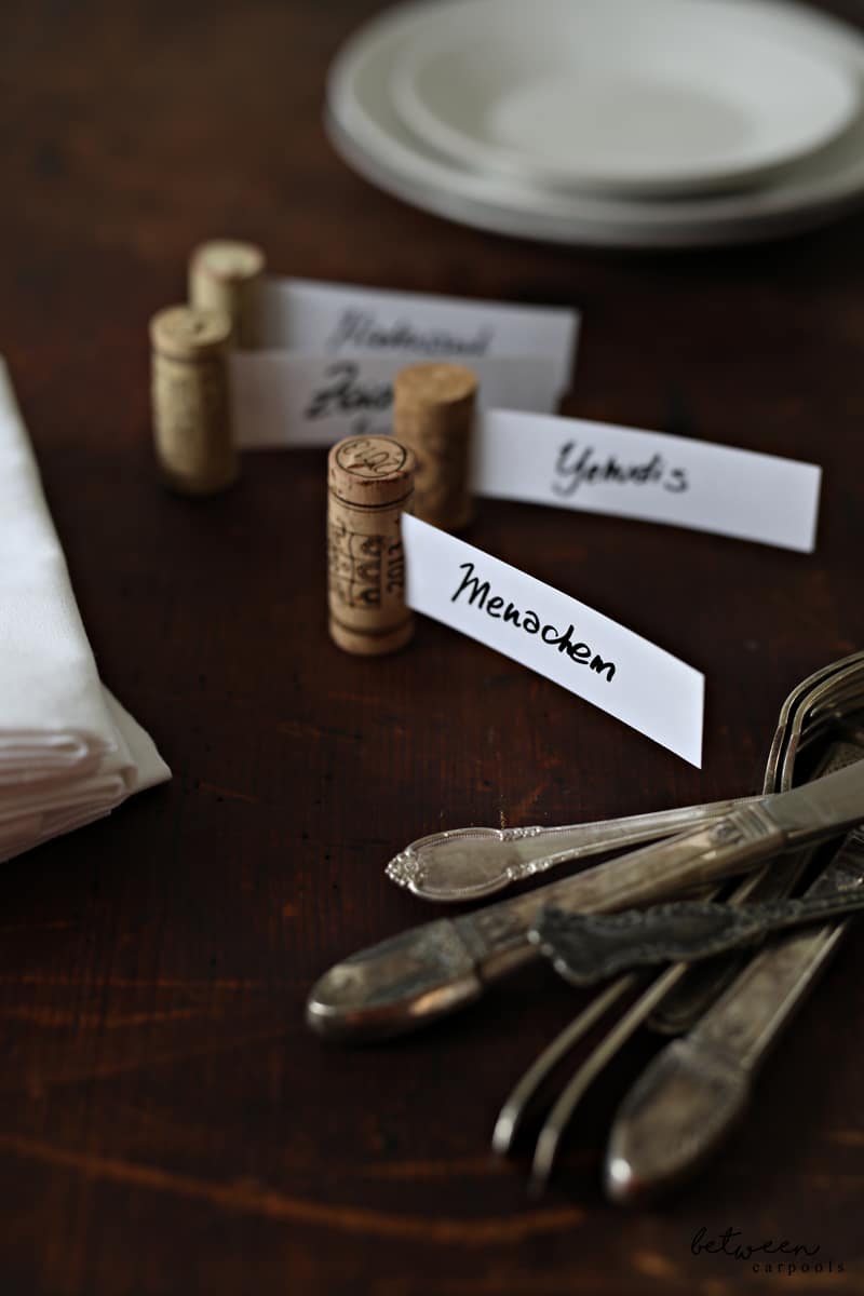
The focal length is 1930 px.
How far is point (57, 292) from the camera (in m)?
0.539
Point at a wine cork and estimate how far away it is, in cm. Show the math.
Pixel: (368, 543)
Endpoints: (368, 436), (368, 655)
Size in the image = 655 - 436 = 219 px
Physical size ≈ 4.4 cm
Distance = focal length · physical size / size in the image = 1930 · 4.4 / 219 = 38.8 cm
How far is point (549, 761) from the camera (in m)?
0.388
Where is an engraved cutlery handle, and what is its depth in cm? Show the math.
Pixel: (504, 929)
Endpoints: (306, 1018), (787, 793)
Size in the image = √((787 - 306)² + (1018 - 793)²) = 531 px
Physical size ≈ 9.2 cm
Distance = focal length · physical size / size in the image = 1930 · 9.2 / 531 = 33.4 cm
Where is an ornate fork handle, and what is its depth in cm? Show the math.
Pixel: (530, 849)
Endpoints: (390, 877), (755, 799)
Size in the image = √((755 - 390)² + (877 - 799)²) = 373 px
Physical size ≈ 6.9 cm
Distance = focal length · physical size / size in the image = 1930 · 6.9 / 373 = 35.7 cm
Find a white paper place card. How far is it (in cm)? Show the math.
Pixel: (645, 477)
Endpoints: (474, 446), (817, 508)
Size in the image = √((817 - 474)² + (508 - 446)²) = 349 px
Physical size ≈ 7.9 cm
Distance = focal length · physical size / size in the image = 1930 · 7.9 / 349 = 43.7 cm
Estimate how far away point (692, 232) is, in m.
0.515
